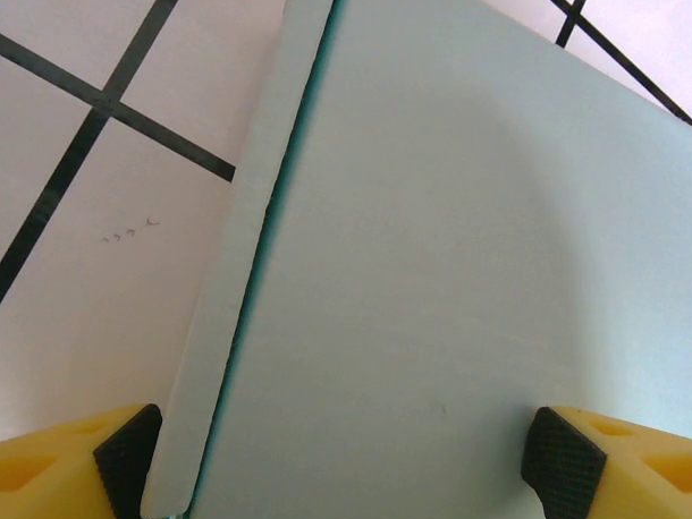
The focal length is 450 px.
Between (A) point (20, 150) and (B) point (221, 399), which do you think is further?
(A) point (20, 150)

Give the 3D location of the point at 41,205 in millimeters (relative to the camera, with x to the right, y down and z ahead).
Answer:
(-65, -12, 95)

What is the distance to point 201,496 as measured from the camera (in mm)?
69

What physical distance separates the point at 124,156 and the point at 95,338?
0.135ft

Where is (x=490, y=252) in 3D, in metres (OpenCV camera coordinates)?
(0.029, -0.001, 0.090)

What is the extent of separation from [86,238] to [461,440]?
90 mm

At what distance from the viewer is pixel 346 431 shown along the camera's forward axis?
0.257ft

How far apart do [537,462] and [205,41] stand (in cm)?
11.9

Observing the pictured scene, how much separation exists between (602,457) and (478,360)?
2.6 centimetres

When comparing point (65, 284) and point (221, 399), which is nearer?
point (221, 399)

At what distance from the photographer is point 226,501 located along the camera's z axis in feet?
0.230

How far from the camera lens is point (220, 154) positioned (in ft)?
0.352

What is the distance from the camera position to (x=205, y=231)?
107 mm

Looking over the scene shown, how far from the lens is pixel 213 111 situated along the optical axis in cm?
10.7

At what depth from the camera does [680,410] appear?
109mm

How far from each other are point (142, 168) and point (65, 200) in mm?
17

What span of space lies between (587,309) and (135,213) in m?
0.103

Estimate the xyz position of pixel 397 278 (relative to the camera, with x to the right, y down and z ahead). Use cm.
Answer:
(0.9, 0.3, 8.2)

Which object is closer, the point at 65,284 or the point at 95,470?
the point at 95,470

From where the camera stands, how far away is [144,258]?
102 mm

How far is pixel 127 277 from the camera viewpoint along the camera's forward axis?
101 millimetres
